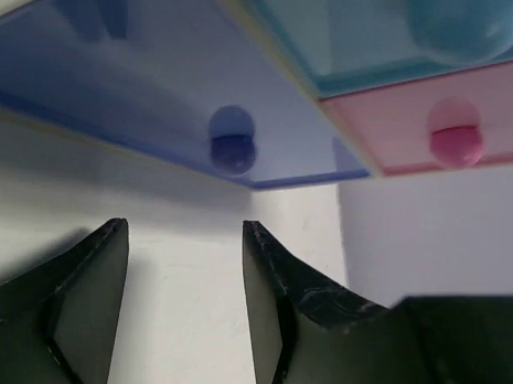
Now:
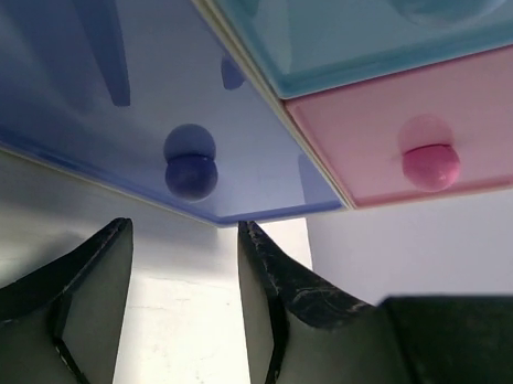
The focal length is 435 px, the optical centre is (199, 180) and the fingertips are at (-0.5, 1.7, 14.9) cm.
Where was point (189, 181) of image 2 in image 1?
[230, 159]
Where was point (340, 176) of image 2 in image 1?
[370, 151]
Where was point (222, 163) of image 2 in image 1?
[261, 139]
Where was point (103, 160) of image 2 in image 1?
[145, 134]
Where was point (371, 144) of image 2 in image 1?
[399, 130]
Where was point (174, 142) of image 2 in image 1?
[218, 124]
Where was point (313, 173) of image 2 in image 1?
[345, 149]
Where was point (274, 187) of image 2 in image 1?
[309, 156]
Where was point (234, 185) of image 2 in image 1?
[272, 155]
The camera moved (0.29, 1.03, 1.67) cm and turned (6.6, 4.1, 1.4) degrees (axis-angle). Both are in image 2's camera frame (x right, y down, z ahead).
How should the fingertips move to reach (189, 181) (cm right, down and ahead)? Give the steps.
Match in image 1: (230, 159)
Lens distortion: small
Without the rotation = (230, 159) rotated by (-6.6, -4.1, -1.4) degrees = (199, 209)
Parallax in y = 209 - 181 = 28 px
Pixels from centre = 209 - 180 = 29 px
Depth = (focal length × move down - pixels from centre × move ahead) / parallax = (435 × 1.03 - 29 × 1.67) / 28 = (448.05 - 48.43) / 28 = 399.62 / 28 = 14.3 cm
Right of the camera = (x - centre x) × depth / focal length = (189 - 199) × 14.3 / 435 = -0.3 cm
Down from the camera = (y - centre y) × depth / focal length = (181 - 180) × 14.3 / 435 = 0.0 cm
From the fingertips = (right, down, depth) - fingertips = (-0.3, 0.0, 14.3) - (-0.5, 1.7, 14.9) = (0.2, -1.7, -0.6) cm
Between the fingers? maybe
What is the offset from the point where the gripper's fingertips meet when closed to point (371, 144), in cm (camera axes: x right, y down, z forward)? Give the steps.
Match in image 1: (399, 130)
Lens distortion: small
Without the rotation = (399, 130) rotated by (-6.6, -4.1, -1.4) degrees = (361, 177)
Parallax in y = 177 - 144 = 33 px
Pixels from centre = 177 - 180 = -3 px
Depth = (focal length × move down - pixels from centre × move ahead) / parallax = (435 × 1.03 - (-3) × 1.67) / 33 = (448.05 - (-5.01)) / 33 = 453.06 / 33 = 13.7 cm
Right of the camera = (x - centre x) × depth / focal length = (371 - 199) × 13.7 / 435 = 5.4 cm
Down from the camera = (y - centre y) × depth / focal length = (144 - 180) × 13.7 / 435 = -1.1 cm
From the fingertips = (right, down, depth) - fingertips = (5.4, -1.1, 13.7) - (-0.5, 1.7, 14.9) = (5.9, -2.8, -1.2) cm
Between the fingers? no
